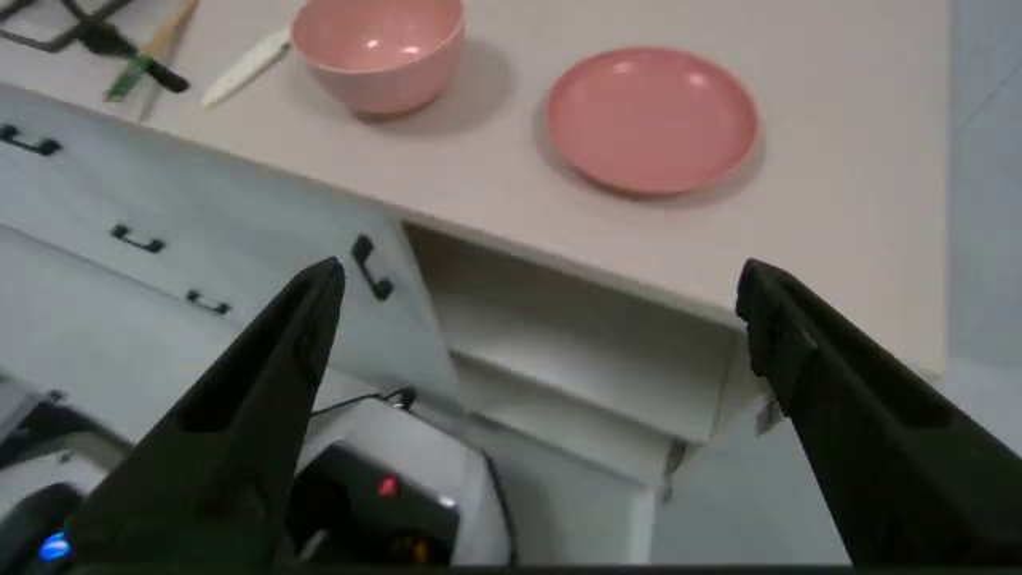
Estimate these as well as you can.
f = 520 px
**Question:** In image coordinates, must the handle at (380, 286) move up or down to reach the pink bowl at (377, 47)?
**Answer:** up

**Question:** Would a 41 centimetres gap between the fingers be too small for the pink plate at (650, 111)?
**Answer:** no

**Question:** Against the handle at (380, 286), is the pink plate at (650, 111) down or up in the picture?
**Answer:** up

